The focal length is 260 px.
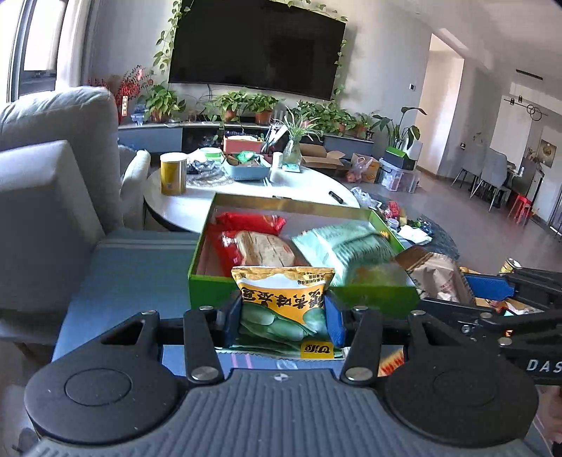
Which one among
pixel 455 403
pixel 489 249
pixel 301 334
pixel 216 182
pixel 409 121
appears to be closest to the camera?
pixel 455 403

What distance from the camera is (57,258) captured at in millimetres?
273

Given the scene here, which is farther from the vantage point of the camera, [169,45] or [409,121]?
[409,121]

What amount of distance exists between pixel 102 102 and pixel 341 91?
250.5cm

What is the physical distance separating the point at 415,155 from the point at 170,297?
2.959 meters

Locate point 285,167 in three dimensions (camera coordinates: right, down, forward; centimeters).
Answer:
(1.7, -27.1, 103.0)

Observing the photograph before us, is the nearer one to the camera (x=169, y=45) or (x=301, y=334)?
(x=301, y=334)

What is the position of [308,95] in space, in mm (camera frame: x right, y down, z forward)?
(257, -1292, 2173)

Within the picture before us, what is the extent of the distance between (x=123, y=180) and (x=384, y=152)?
104.25 inches

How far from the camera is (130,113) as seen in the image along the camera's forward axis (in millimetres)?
1625

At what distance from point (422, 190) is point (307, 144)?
5.144 feet

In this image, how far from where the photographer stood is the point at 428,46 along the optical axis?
7.356 feet

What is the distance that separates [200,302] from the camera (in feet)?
0.735

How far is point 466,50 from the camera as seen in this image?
2.256 m

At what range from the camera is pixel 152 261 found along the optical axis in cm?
30.7

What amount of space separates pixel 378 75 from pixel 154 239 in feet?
9.401

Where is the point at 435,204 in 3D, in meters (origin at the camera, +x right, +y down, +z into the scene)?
(1.627, -0.322, 2.419)

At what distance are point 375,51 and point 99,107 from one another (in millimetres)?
2826

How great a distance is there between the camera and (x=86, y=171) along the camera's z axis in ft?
0.947

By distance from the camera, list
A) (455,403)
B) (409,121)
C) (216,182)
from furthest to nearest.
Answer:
1. (409,121)
2. (216,182)
3. (455,403)

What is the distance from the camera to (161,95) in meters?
1.582

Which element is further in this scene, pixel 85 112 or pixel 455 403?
pixel 85 112

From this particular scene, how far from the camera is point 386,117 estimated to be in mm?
2412
